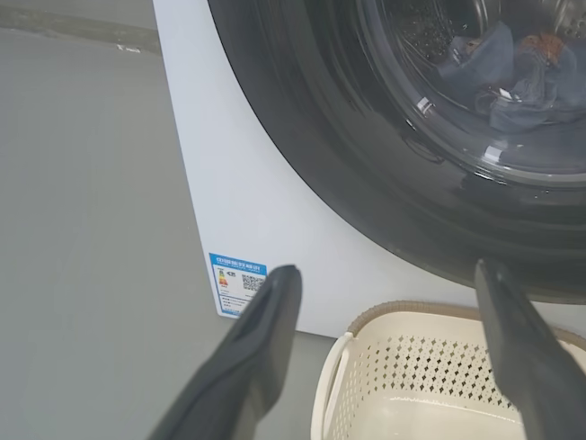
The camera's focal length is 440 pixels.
point (385,290) depth (from camera) (millimeters) ... 452
point (329,58) depth estimate (millimeters) ... 307
point (160,354) depth from viewpoint (millimeters) ... 557
the door at (295,107) range from camera (millimeters) ... 325
distant one of point (108,1), point (164,339) ... point (108,1)
measured depth of point (119,42) (millimeters) ... 1089
point (168,284) depth (from camera) (millimeters) ... 634
